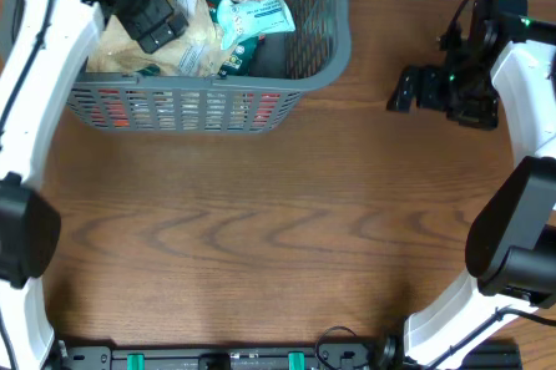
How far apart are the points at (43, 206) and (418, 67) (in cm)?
57.8
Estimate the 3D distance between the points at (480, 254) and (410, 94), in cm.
33.8
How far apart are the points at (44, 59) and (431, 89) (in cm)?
54.3
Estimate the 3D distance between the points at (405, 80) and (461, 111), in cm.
8.6
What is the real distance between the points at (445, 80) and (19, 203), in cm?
58.5
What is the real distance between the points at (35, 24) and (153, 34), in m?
0.237
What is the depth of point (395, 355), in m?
0.706
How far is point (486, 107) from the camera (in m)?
0.783
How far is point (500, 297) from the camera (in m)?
0.529
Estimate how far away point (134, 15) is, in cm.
69.5
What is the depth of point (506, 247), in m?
0.484
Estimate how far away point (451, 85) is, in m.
0.745
